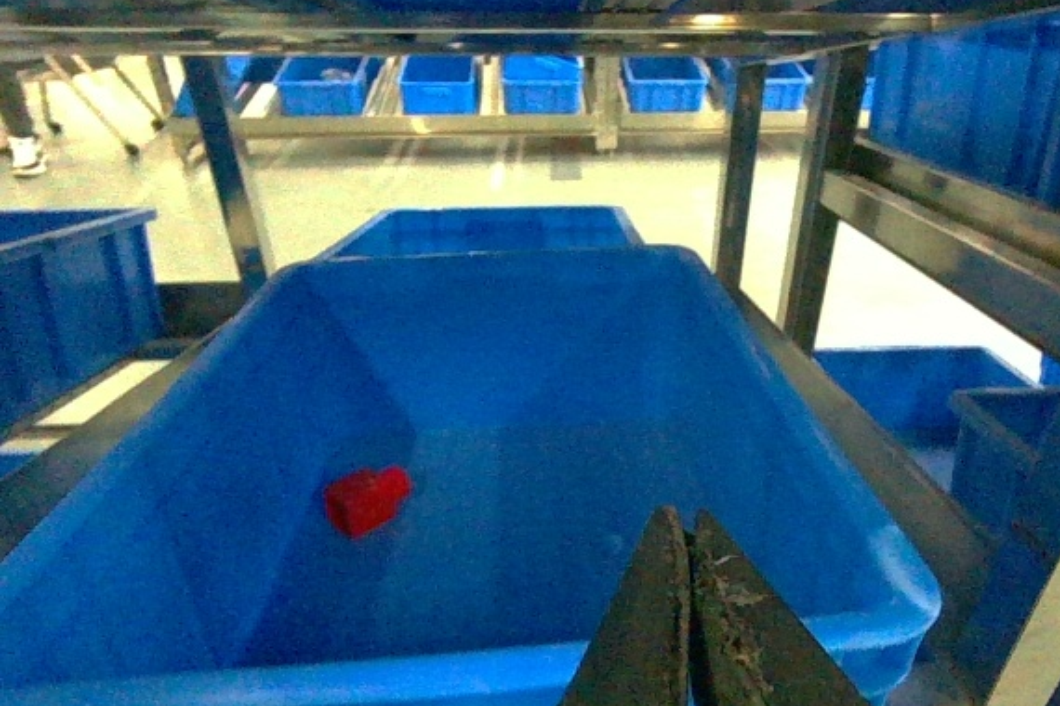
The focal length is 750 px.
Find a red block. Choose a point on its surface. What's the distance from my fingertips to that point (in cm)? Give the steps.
Where the fingertips would meet: at (671, 551), depth ≈ 10.1 cm
Red block: at (369, 498), depth ≈ 53.1 cm
Ahead = object depth − fingertip depth = 53.1 − 10.1 = 43.0 cm
Right of the fingertips ≈ -17.6 cm
Down from the fingertips ≈ 6.0 cm
Distance = √(ahead² + right² + down²) = √(43.0² + (-17.6)² + 6.0²) = 46.8 cm
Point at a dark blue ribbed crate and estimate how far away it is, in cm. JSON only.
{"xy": [800, 476], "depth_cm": 34.4}
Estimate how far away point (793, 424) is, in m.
0.356
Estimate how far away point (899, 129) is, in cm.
97.5
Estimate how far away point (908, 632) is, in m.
0.233
